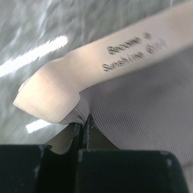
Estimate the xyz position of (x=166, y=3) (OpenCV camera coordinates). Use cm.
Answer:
(5.8, -7.7, 13.7)

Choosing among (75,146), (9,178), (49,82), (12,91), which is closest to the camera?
(9,178)

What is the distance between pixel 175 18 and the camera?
0.128 metres

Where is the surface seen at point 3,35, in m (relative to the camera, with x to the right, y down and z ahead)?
(-0.082, -0.054, 0.141)

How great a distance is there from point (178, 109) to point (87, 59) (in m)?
0.101

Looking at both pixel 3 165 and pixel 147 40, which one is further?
pixel 147 40

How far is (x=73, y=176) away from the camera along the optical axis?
5.9 centimetres

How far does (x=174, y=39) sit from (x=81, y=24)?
0.077 metres

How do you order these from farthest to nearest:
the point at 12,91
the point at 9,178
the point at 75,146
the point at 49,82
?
the point at 12,91
the point at 49,82
the point at 75,146
the point at 9,178

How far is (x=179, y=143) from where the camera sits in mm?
168

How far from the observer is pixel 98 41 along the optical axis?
128 millimetres

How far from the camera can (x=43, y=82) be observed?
120 millimetres

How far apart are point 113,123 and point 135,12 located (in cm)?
10.1

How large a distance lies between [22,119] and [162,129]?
0.142 meters

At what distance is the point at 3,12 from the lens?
0.135 metres

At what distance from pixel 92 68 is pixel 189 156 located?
13.9 cm

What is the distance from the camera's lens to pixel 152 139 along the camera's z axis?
0.166 m

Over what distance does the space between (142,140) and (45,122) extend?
0.328 ft

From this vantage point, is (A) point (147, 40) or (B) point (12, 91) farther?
(B) point (12, 91)

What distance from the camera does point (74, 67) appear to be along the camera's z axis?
128 millimetres

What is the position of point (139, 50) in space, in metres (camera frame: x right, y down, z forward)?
(0.033, -0.035, 0.128)

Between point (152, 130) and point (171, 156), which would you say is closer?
point (171, 156)

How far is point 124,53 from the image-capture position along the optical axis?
0.127 m
